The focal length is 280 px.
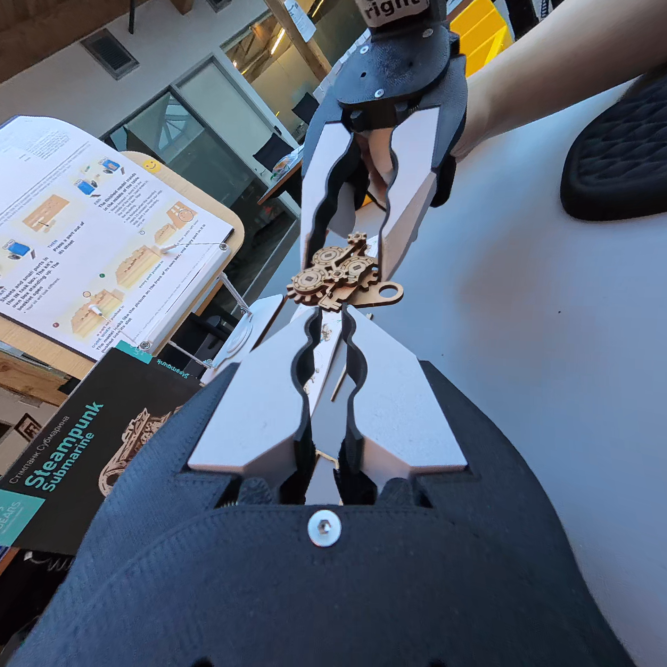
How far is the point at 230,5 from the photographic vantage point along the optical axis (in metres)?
4.372

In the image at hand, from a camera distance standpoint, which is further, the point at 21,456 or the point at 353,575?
the point at 21,456

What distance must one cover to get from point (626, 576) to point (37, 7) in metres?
5.515

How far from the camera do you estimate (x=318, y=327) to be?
0.127 m

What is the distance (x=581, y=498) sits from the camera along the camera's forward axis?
4.81 inches

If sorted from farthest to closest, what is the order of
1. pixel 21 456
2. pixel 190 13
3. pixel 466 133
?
pixel 190 13 → pixel 21 456 → pixel 466 133

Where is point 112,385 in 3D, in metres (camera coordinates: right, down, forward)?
(-0.240, 0.057, 0.303)

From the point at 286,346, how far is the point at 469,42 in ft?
1.987

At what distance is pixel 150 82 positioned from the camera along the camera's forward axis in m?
3.672

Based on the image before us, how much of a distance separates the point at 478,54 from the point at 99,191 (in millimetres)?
614

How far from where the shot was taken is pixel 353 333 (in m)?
0.112

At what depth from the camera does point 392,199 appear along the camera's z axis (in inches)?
6.11

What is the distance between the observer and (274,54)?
4.886 m

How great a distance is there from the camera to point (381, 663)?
0.037 metres

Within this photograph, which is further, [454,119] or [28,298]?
[28,298]

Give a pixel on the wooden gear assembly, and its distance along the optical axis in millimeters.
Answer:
(343, 276), 147 millimeters

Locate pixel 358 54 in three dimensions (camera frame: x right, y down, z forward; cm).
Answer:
(1.6, -18.4, 18.4)

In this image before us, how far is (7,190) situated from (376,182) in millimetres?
520

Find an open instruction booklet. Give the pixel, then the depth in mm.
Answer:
[90,231], 408 mm
